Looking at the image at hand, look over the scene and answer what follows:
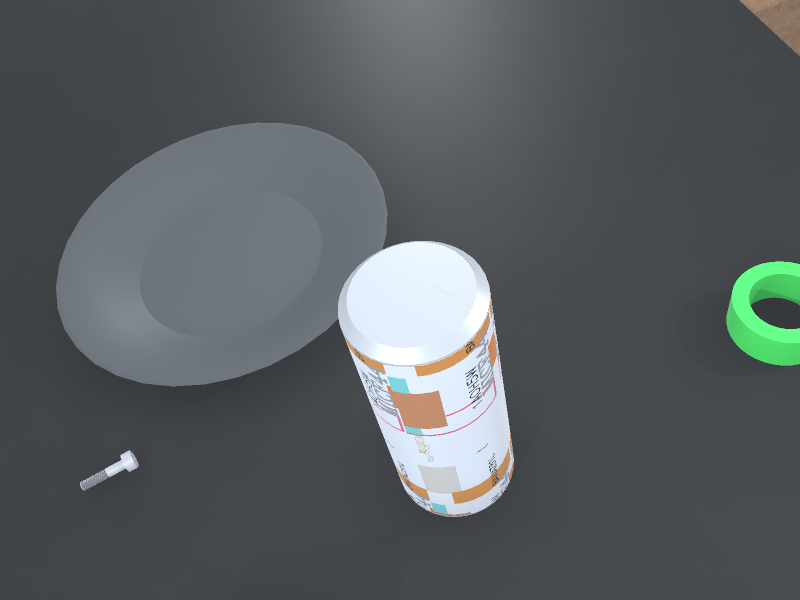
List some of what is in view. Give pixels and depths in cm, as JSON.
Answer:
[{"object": "plate", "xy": [219, 253], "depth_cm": 49.5}, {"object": "can", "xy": [432, 372], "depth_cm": 27.9}]

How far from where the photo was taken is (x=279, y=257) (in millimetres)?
485

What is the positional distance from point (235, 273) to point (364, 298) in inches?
8.31

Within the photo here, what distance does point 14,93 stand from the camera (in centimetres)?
63.6

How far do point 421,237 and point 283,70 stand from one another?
0.196m

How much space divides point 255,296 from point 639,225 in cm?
21.4

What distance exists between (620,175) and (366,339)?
0.260 metres

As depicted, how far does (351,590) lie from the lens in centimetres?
36.6

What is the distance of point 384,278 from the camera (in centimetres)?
29.3

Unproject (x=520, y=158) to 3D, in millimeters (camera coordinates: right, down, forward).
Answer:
(72, -85, 505)

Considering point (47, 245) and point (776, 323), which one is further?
point (47, 245)

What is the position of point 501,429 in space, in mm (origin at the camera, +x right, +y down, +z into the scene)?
(41, 52, 340)

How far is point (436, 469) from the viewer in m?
0.336

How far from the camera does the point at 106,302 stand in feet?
1.563

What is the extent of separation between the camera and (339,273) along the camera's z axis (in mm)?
459

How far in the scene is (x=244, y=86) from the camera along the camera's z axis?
593 mm

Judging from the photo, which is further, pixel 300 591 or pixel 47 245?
pixel 47 245

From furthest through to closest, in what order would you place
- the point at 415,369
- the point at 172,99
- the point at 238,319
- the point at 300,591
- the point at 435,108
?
the point at 172,99 → the point at 435,108 → the point at 238,319 → the point at 300,591 → the point at 415,369
